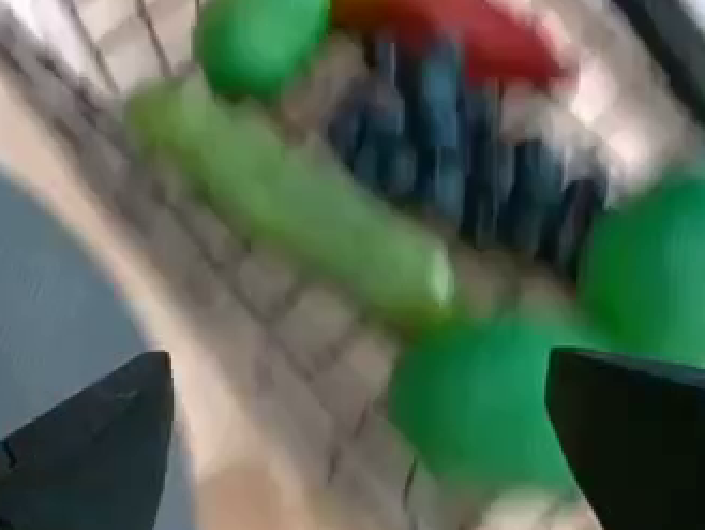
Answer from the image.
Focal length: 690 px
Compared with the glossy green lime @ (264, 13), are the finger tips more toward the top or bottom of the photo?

Bottom

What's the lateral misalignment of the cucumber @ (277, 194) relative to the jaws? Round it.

Left 2 centimetres

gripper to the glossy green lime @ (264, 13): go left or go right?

Left

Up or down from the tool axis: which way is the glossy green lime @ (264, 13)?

Up

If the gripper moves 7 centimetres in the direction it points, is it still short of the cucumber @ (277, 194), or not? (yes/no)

Yes

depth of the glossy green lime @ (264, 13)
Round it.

About 27 centimetres

